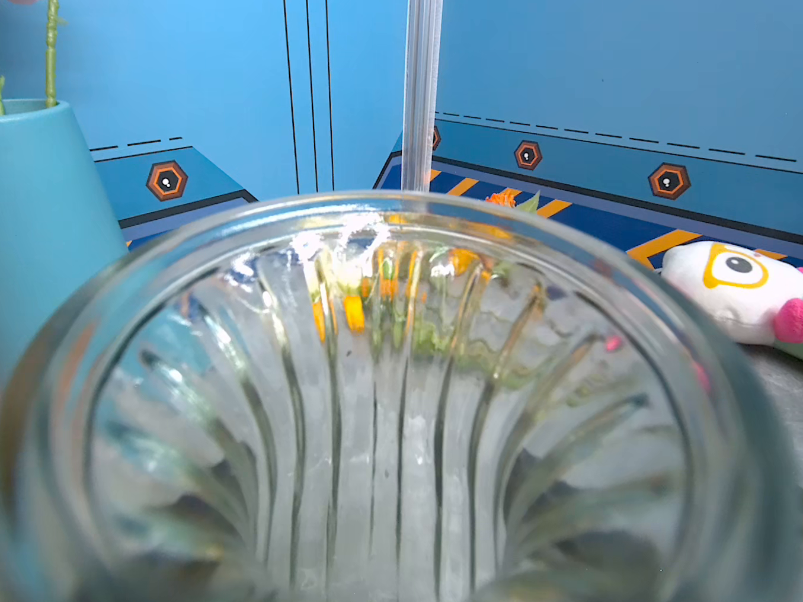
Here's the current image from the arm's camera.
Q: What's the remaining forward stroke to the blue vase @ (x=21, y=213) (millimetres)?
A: about 139 mm
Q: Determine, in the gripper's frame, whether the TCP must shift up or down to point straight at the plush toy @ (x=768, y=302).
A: down
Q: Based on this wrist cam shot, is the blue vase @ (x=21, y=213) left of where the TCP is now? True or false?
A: true
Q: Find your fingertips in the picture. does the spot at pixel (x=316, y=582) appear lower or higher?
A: lower
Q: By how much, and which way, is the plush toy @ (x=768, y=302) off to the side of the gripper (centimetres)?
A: right by 35.5 cm
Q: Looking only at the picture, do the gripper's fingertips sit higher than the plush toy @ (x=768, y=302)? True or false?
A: false
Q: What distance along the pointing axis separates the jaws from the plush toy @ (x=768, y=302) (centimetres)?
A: about 23.5 cm
